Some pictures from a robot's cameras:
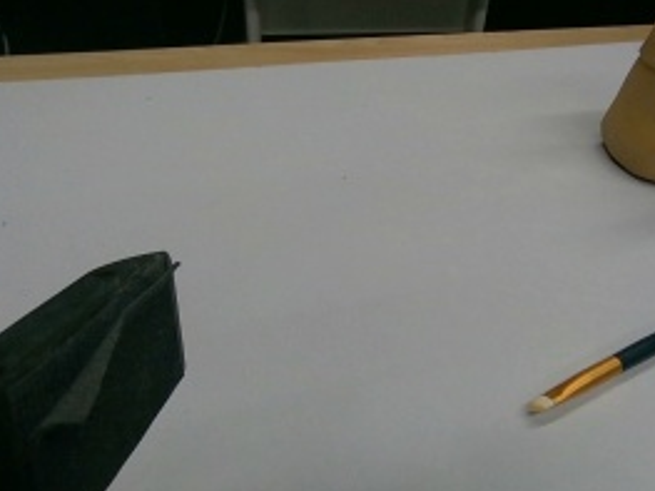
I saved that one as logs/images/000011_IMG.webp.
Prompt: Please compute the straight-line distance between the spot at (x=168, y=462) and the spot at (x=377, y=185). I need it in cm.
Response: 17.2 centimetres

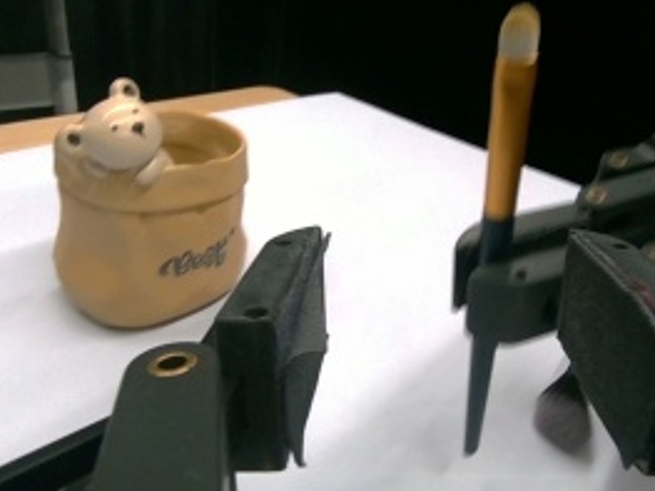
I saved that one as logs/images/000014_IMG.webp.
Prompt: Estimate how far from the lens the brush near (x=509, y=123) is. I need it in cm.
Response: 10.8 centimetres

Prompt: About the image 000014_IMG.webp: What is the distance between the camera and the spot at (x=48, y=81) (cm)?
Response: 164.8 centimetres

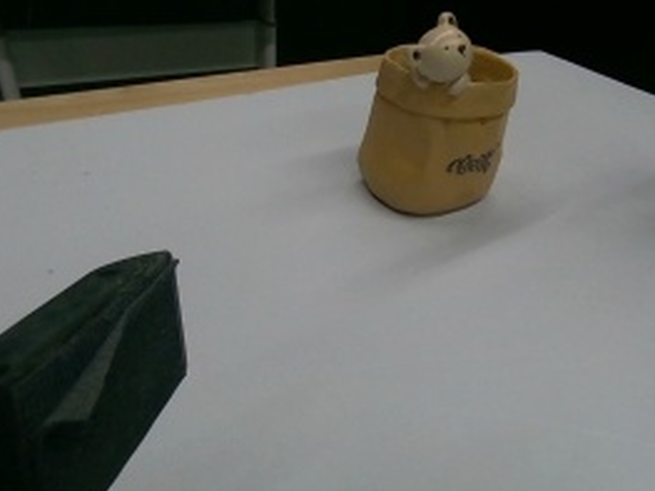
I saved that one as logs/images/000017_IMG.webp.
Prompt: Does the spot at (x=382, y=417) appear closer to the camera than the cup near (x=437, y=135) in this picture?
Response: yep

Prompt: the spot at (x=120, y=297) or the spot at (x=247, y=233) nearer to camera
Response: the spot at (x=120, y=297)

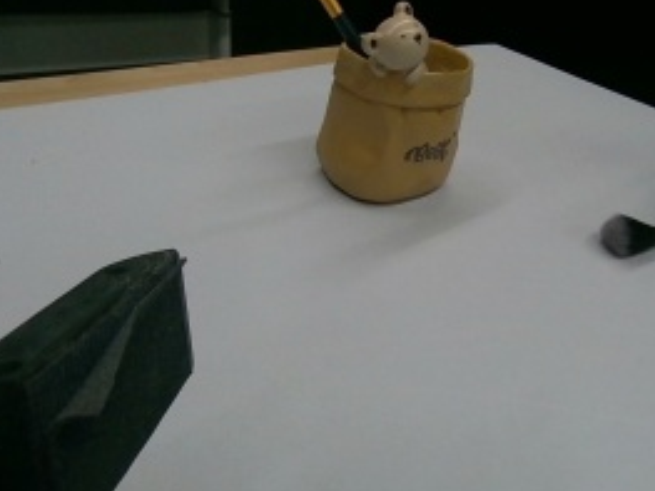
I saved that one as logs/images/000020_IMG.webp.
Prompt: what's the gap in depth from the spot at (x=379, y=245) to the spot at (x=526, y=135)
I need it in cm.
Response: 14.4 centimetres

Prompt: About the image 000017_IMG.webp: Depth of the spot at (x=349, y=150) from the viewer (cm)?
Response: 37.5 centimetres

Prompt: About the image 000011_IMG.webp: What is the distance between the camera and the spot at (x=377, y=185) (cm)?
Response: 29.2 centimetres

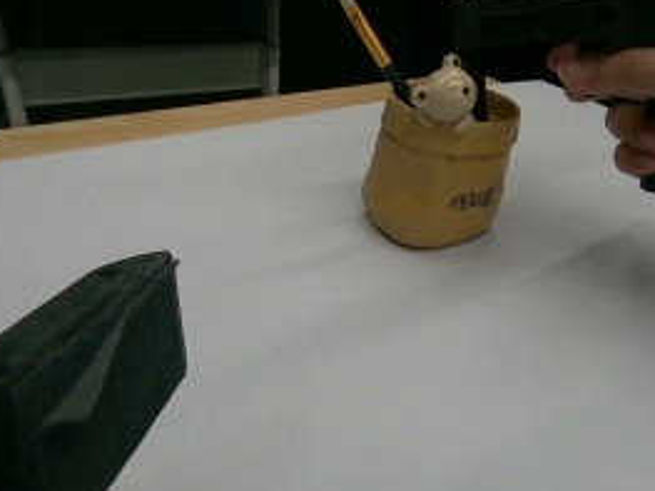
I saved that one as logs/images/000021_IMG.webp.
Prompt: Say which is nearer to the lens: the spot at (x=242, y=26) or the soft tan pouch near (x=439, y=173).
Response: the soft tan pouch near (x=439, y=173)

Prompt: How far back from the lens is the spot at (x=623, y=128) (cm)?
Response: 27.3 centimetres

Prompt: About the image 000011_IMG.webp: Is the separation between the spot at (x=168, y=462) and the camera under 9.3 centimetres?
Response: nope

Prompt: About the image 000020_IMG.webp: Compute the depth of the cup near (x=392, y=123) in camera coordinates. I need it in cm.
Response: 28.4 centimetres

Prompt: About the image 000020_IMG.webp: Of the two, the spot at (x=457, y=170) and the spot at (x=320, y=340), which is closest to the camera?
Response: the spot at (x=320, y=340)

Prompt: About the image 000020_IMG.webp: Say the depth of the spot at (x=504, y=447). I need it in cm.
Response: 18.8 centimetres

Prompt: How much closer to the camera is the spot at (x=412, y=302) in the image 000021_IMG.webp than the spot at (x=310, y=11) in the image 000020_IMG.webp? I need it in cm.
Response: 163.0 centimetres

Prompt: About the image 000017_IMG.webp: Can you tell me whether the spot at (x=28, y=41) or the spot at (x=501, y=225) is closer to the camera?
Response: the spot at (x=501, y=225)

